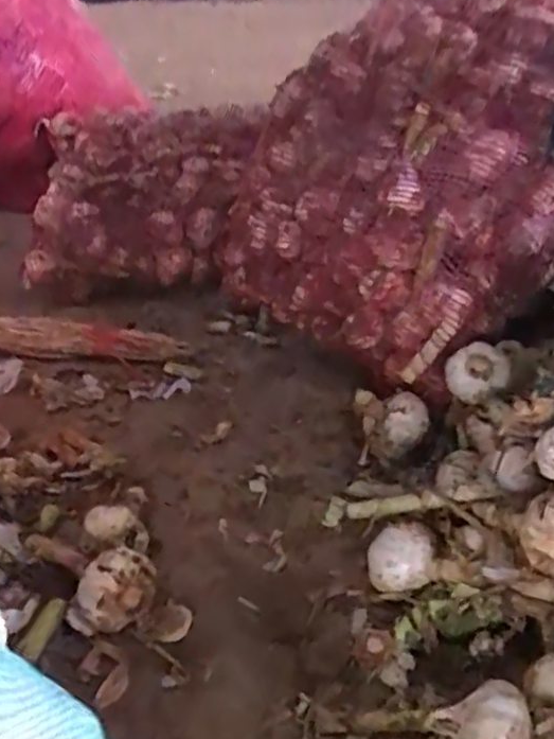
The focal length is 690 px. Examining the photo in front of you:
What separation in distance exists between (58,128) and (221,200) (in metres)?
0.346

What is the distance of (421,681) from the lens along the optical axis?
42.8 centimetres

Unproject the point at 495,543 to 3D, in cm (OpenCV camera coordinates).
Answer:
(14.9, 11.9, 46.6)

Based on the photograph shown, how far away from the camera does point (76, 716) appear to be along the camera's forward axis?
0.712 ft

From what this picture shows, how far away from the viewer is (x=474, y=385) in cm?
58.5

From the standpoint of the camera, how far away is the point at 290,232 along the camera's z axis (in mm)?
726

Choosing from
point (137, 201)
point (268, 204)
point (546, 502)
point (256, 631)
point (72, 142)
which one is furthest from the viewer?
point (72, 142)

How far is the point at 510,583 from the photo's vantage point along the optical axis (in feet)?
1.346

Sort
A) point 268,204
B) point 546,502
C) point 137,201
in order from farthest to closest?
point 137,201 → point 268,204 → point 546,502

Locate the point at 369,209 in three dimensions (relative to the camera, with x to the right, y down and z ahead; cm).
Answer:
(8.6, -14.8, 65.1)

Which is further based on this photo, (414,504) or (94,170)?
(94,170)

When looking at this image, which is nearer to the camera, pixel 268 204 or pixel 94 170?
pixel 268 204

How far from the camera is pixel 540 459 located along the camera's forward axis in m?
0.409

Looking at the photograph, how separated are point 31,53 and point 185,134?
10.33 inches

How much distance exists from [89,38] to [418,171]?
80.7 centimetres

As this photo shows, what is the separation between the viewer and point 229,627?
0.481 metres

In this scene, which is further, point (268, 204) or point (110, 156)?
point (110, 156)

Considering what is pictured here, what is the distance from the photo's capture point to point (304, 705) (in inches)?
16.42

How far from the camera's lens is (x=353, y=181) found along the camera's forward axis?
0.686 meters

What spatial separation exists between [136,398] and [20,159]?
1.996 ft

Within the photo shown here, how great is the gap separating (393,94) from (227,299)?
30.2 centimetres

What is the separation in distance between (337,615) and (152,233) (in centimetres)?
57.0

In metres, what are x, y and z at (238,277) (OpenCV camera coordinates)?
(-0.046, -0.110, 0.833)
